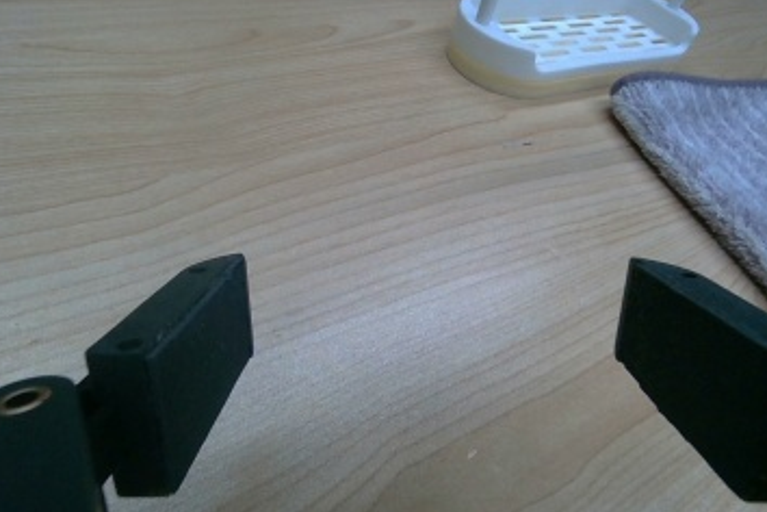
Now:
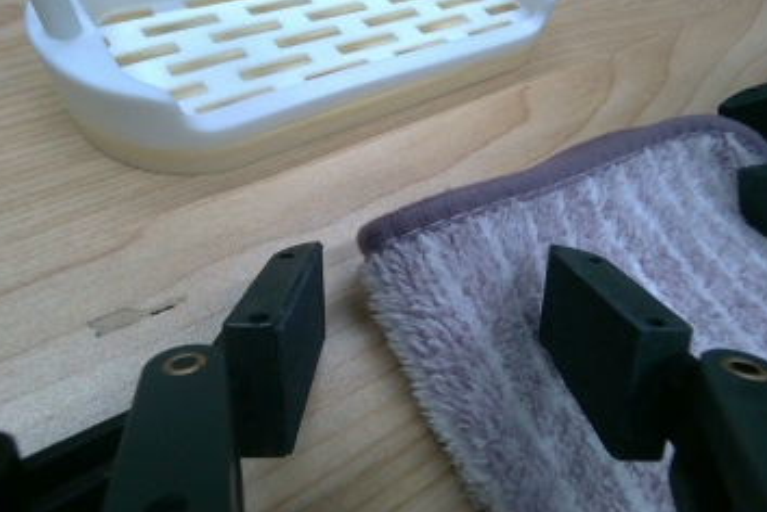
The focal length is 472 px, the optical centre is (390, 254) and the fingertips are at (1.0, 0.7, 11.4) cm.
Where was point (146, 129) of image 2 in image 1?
[516, 66]
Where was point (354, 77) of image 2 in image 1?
[602, 58]
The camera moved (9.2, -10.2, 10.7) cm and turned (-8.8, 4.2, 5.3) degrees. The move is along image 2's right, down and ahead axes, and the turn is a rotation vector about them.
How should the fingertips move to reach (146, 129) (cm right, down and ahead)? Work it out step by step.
In image 1: (516, 66)
Lens distortion: small
With the camera's turn undone = (516, 66) rotated by (8.8, -4.2, -5.3) degrees = (466, -31)
Disparity in x = 466 - 146 = 320 px
Pixels from centre = 466 - 390 = 76 px
Depth = (focal length × move right - pixels from centre × move ahead) / disparity = (472 × 9.2 - 76 × 10.7) / 320 = (4342.4 - 813.2) / 320 = 3529.2 / 320 = 11.0 cm
Right of the camera = (x - centre x) × depth / focal length = (146 - 390) × 11.0 / 472 = -5.7 cm
Down from the camera = (y - centre y) × depth / focal length = (129 - 254) × 11.0 / 472 = -2.9 cm
From the fingertips = (right, down, depth) - fingertips = (-5.7, -2.9, 11.0) - (1.0, 0.7, 11.4) = (-6.7, -3.6, -0.4) cm
Would closing now pinch that exact spot? no
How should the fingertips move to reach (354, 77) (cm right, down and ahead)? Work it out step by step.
In image 1: (602, 58)
Lens distortion: small
With the camera's turn undone = (602, 58) rotated by (8.8, -4.2, -5.3) degrees = (554, -45)
Disparity in x = 554 - 354 = 200 px
Pixels from centre = 554 - 390 = 164 px
Depth = (focal length × move right - pixels from centre × move ahead) / disparity = (472 × 9.2 - 164 × 10.7) / 200 = (4342.4 - 1754.8) / 200 = 2587.6 / 200 = 12.9 cm
Right of the camera = (x - centre x) × depth / focal length = (354 - 390) × 12.9 / 472 = -1.0 cm
Down from the camera = (y - centre y) × depth / focal length = (77 - 254) × 12.9 / 472 = -4.8 cm
From the fingertips = (right, down, depth) - fingertips = (-1.0, -4.8, 12.9) - (1.0, 0.7, 11.4) = (-2.0, -5.5, 1.5) cm
Would closing now pinch that exact spot? no
